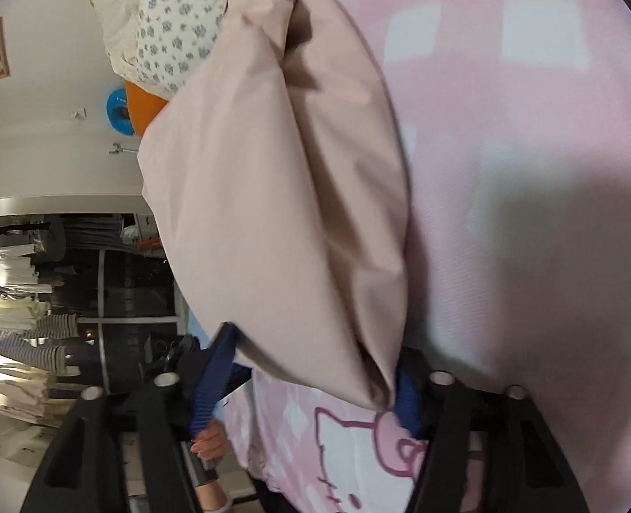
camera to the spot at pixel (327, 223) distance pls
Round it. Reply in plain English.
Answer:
The spot at pixel (327, 223) has a depth from the camera of 10 centimetres.
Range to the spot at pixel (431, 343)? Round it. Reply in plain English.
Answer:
Judging by eye, the spot at pixel (431, 343) is 10 centimetres from the camera.
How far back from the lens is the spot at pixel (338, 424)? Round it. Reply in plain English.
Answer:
From where the picture was taken, the spot at pixel (338, 424) is about 15 centimetres away.
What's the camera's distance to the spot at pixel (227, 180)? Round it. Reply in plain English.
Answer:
Seen from the camera, the spot at pixel (227, 180) lies at a depth of 10 centimetres.
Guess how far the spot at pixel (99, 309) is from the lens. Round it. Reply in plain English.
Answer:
The spot at pixel (99, 309) has a depth from the camera of 216 centimetres.
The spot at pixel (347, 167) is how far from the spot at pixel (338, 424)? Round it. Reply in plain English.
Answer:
The distance separating the spot at pixel (338, 424) and the spot at pixel (347, 167) is roughly 15 centimetres.
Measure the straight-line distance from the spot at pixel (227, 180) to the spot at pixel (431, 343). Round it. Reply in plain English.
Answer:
The vector from the spot at pixel (227, 180) to the spot at pixel (431, 343) has a length of 11 centimetres.
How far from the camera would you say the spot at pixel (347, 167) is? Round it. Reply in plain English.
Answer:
The distance between the lens and the spot at pixel (347, 167) is 10 centimetres.
